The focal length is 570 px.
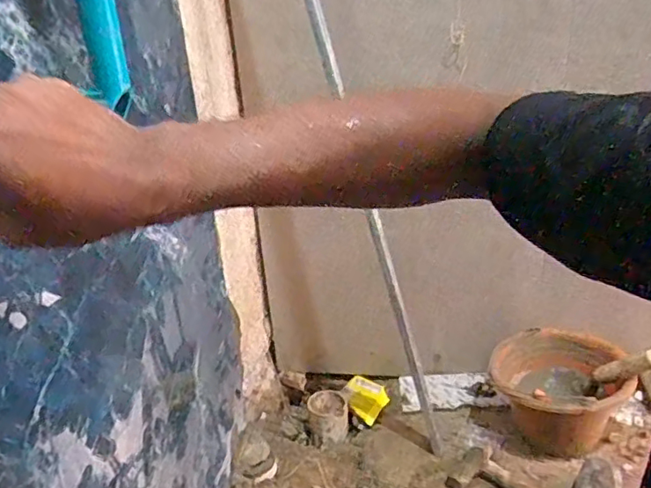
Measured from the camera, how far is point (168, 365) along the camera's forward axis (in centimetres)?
79.4

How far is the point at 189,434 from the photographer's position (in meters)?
0.878

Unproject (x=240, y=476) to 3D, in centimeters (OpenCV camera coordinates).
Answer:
(-16.2, 44.4, 109.2)

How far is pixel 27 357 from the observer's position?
1.713 feet

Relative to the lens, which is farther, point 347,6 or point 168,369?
point 347,6

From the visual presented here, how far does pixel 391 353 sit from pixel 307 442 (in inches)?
10.91

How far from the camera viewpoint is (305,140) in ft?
3.629

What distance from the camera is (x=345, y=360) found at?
4.472 ft

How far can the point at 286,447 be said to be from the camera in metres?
1.236

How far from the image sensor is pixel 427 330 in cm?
125.5

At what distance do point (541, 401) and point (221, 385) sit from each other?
0.566 meters

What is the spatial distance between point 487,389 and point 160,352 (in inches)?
30.88

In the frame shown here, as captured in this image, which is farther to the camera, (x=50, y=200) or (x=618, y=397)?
(x=618, y=397)

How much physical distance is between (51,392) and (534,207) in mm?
477

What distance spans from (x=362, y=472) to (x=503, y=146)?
94.0cm

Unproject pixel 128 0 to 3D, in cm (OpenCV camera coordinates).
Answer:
(-23.1, -28.6, 67.0)

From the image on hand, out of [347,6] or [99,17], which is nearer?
[99,17]

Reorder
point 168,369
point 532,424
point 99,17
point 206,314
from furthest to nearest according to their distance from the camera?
point 532,424 → point 206,314 → point 168,369 → point 99,17

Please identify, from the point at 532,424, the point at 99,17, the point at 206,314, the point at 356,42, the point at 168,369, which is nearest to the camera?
the point at 99,17

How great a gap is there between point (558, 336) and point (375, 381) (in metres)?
0.440

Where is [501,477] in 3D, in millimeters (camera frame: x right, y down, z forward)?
(321, 426, 1027)

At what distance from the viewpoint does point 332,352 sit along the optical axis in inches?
53.29

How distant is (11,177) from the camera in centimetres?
27.4
